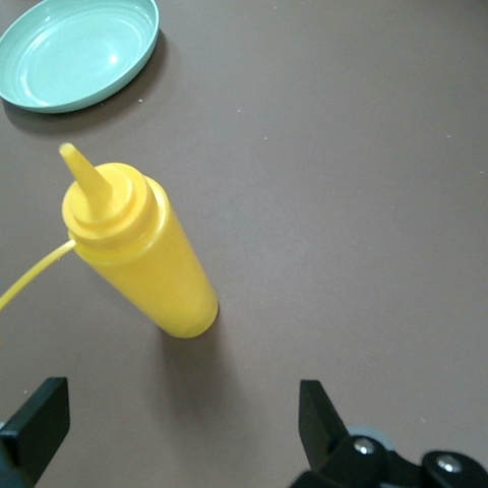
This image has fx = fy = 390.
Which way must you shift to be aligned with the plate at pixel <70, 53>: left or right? left
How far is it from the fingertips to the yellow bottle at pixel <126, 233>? 6.9 cm
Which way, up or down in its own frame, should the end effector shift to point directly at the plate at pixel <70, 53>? up
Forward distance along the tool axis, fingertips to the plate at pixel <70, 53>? 31.6 cm
